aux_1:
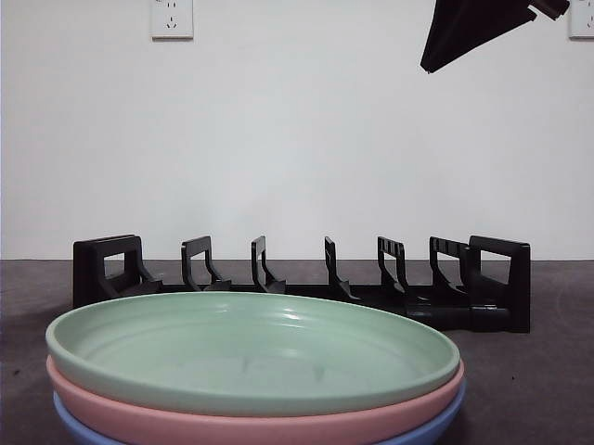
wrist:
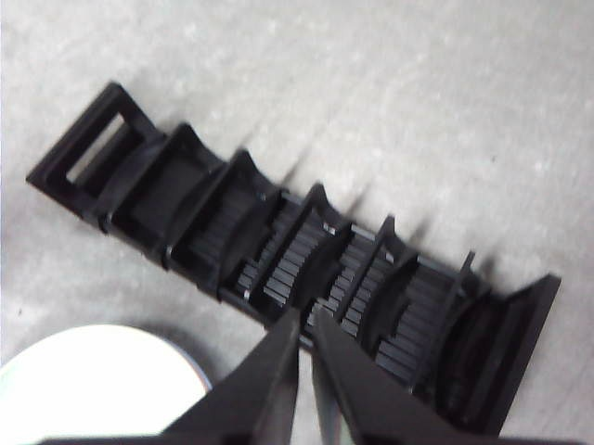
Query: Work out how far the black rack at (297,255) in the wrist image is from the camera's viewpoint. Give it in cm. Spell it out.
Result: thirty-five centimetres
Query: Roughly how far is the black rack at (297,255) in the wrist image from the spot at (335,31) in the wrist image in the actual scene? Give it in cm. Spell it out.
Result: twenty-eight centimetres
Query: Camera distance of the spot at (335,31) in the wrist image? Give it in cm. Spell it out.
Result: forty-eight centimetres
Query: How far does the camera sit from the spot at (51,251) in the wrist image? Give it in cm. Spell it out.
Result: forty-one centimetres
